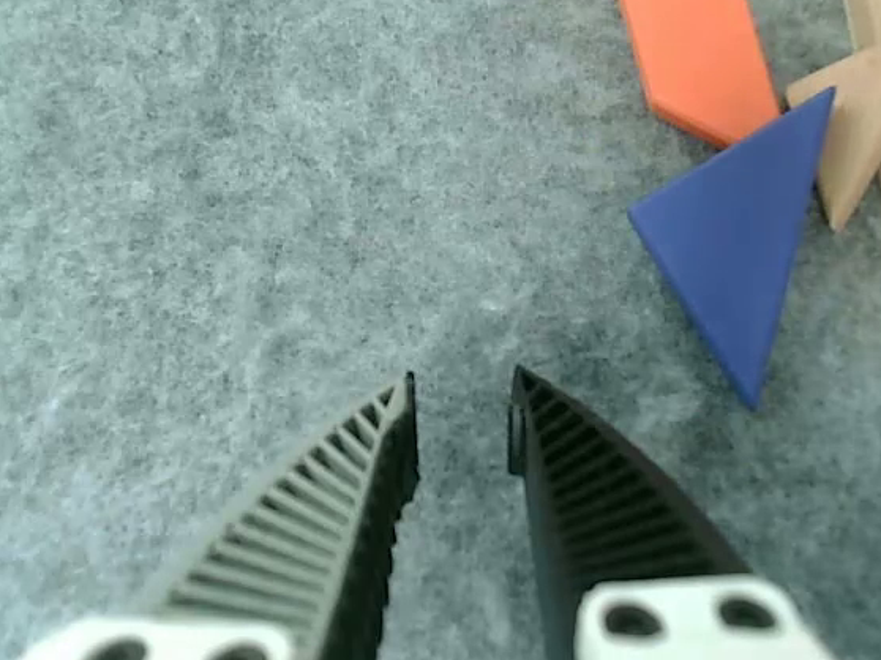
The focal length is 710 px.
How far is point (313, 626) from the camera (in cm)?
7.6
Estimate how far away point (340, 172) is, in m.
0.164
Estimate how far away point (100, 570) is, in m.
0.146
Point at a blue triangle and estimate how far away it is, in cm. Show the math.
Pixel: (719, 231)
Edge pixels: (633, 206), (796, 249)
Apparent span = √((796 − 633)² + (249 − 206)²) = 169 px
Real span ≈ 3.3 cm
Distance = focal length × real span ÷ apparent span = 710 × 3.3 ÷ 169 = 13.9 cm
